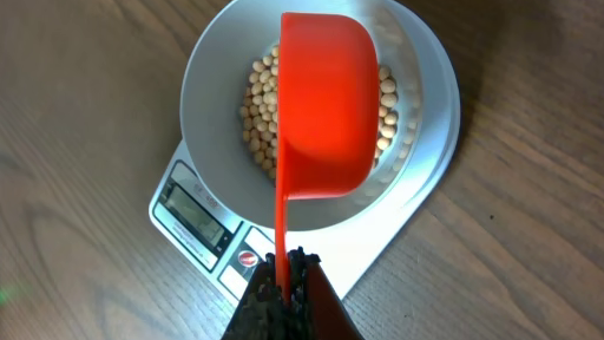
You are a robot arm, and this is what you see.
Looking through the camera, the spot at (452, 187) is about 234 millimetres away.
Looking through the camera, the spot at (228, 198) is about 193 millimetres away.
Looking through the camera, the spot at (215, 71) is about 203 millimetres away.
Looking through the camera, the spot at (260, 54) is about 217 millimetres away.
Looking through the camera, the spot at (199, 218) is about 274 millimetres away.
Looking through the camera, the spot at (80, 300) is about 344 millimetres away.
